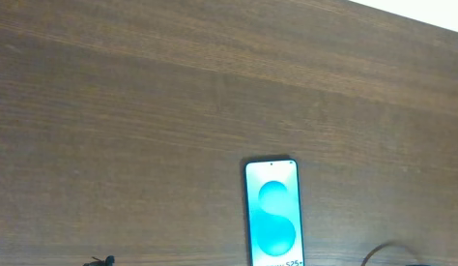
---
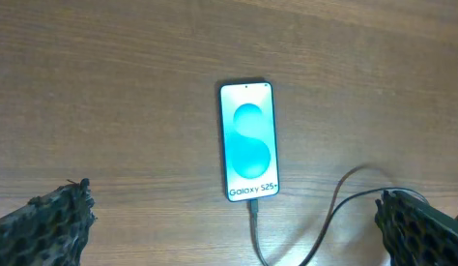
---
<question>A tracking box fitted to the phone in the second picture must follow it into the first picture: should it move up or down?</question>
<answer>down</answer>
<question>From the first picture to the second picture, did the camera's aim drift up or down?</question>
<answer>down</answer>
